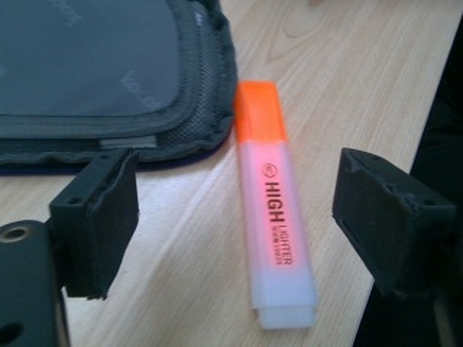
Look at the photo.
the highlighter at (284, 291) longest dimension - 0.121 m.
